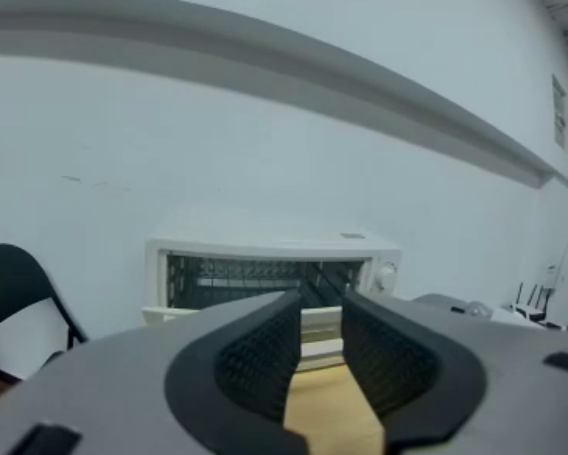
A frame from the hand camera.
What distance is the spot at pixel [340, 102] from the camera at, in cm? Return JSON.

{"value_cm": 73.6}

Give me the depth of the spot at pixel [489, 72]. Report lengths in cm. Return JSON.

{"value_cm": 68.6}

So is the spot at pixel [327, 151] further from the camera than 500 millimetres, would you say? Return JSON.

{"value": true}

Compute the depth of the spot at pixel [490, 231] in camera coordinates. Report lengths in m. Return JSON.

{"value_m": 1.125}

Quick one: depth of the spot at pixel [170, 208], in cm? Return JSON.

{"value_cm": 69.9}

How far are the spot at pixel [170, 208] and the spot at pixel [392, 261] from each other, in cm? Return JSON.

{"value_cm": 62.7}

